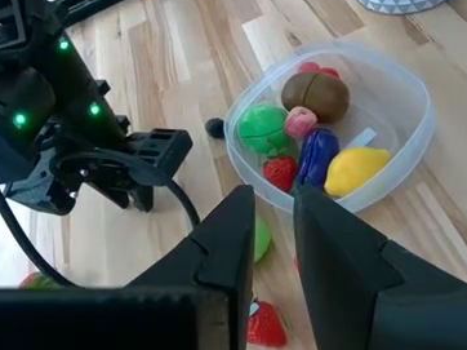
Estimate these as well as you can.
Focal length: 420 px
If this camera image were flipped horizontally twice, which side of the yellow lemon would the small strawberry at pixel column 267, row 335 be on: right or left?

left

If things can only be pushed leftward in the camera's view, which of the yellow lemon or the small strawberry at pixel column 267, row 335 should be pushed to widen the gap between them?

the small strawberry

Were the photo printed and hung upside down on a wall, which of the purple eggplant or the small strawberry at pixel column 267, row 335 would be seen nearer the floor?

the purple eggplant

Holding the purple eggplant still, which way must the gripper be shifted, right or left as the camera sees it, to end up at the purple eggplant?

right

